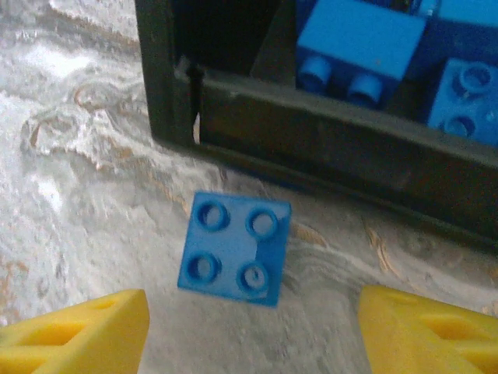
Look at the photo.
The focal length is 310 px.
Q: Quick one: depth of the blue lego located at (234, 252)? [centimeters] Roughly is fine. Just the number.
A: 9
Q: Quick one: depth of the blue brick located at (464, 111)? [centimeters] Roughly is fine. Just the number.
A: 9
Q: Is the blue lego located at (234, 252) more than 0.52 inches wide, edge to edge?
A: yep
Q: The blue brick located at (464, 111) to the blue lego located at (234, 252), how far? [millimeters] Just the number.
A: 81
